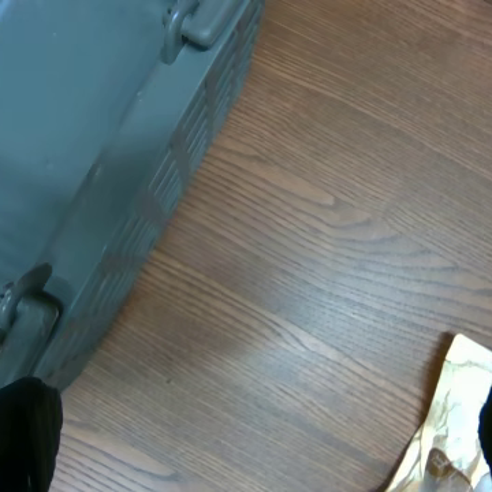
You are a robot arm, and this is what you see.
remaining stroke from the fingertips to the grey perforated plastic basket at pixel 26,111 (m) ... 0.34
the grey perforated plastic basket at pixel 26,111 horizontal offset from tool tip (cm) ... 22 left
